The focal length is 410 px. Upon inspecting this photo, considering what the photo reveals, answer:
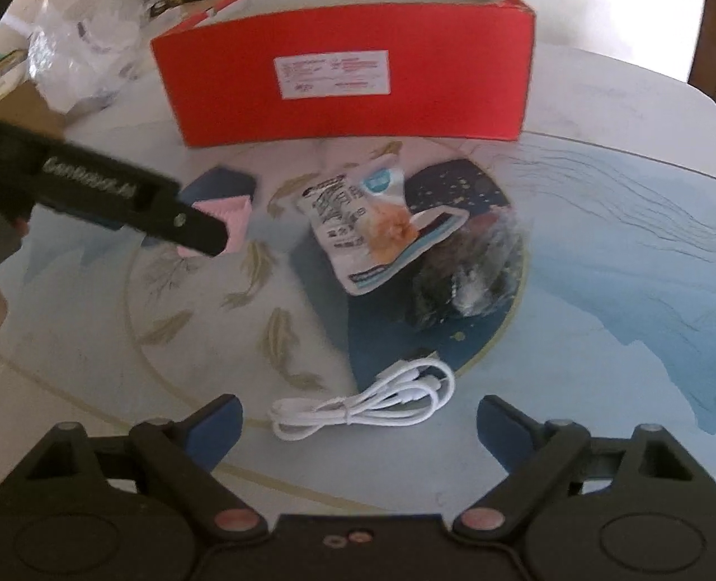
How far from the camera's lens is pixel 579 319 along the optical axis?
0.19 m

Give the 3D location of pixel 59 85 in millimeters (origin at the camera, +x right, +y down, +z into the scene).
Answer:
(-413, -288, 416)

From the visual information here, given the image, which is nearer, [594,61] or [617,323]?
[617,323]

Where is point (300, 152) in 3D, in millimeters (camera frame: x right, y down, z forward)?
(-44, -107, 307)

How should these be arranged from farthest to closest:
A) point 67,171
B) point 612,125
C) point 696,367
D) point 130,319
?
1. point 612,125
2. point 130,319
3. point 696,367
4. point 67,171

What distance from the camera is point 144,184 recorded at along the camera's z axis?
0.13 meters

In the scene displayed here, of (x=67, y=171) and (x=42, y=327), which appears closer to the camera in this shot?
(x=67, y=171)

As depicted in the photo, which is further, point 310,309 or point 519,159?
point 519,159

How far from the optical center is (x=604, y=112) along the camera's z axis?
1.064 ft

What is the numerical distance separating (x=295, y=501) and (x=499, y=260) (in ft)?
0.44

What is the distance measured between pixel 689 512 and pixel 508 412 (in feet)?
0.20

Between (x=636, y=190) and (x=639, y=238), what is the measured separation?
56 mm

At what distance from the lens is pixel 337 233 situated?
0.748 ft

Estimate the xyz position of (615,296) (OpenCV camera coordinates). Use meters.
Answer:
(0.139, 0.002, 0.194)

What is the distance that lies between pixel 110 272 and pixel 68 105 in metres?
0.40

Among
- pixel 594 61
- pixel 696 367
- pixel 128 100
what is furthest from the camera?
pixel 128 100

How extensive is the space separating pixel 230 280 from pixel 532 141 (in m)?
0.25

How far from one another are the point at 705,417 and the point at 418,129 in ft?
0.89

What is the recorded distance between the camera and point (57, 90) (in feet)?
1.38

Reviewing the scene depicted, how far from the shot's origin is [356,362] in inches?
7.36

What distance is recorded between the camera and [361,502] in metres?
0.15

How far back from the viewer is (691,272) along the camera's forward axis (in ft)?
0.65

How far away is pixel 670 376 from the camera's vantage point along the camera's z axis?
0.16m
